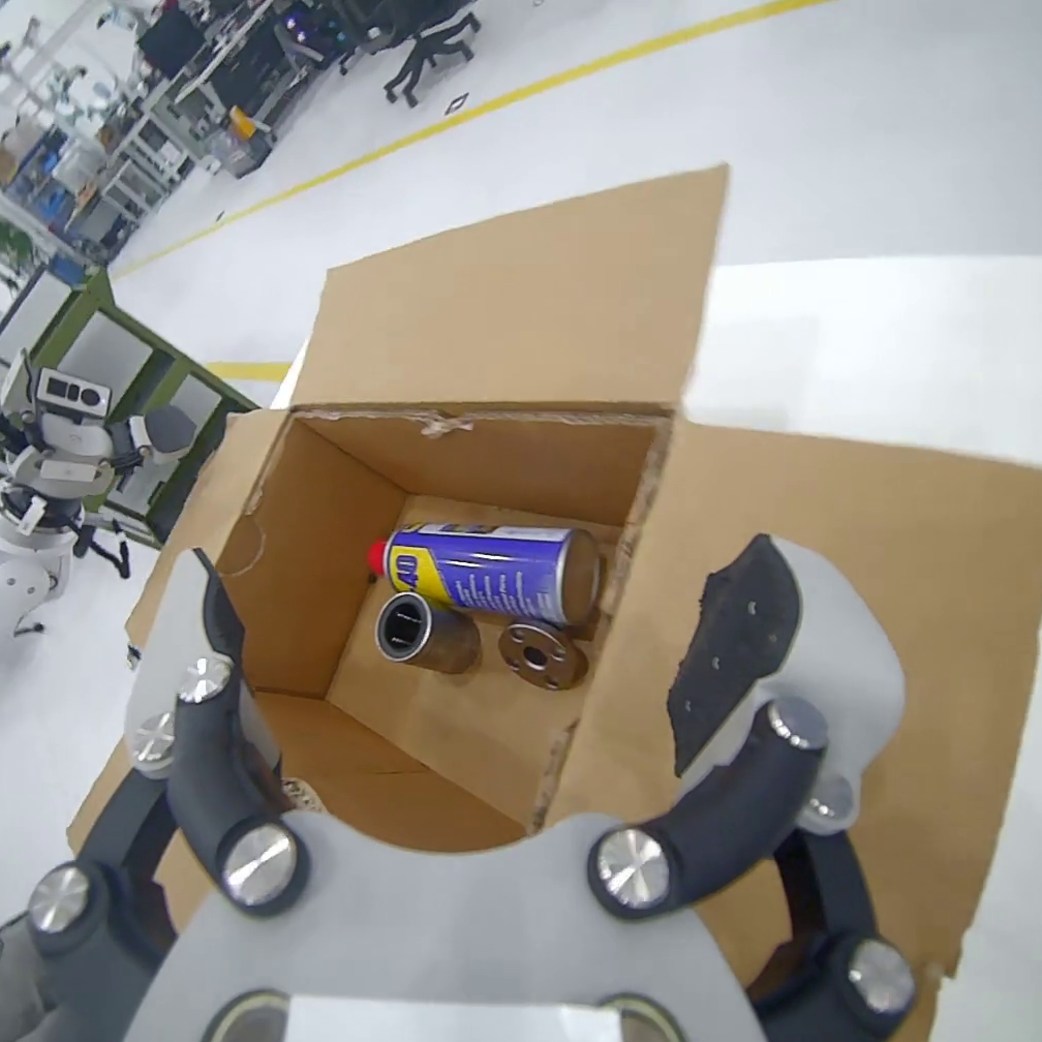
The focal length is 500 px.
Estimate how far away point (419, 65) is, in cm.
266.4
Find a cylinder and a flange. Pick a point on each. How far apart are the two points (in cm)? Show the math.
Cylinder: at (427, 634), depth ≈ 34.6 cm
Flange: at (542, 657), depth ≈ 34.6 cm
Offset across the image ≈ 8.2 cm
Depth offset = 34.6 − 34.6 = 0.0 cm
Straight-line distance = √(offset across the image² + depth offset²) = √(8.2² + 0.0²) = 8.2 cm
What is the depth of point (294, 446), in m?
0.402
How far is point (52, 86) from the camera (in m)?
3.758
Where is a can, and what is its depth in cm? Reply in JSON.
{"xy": [487, 572], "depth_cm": 34.3}
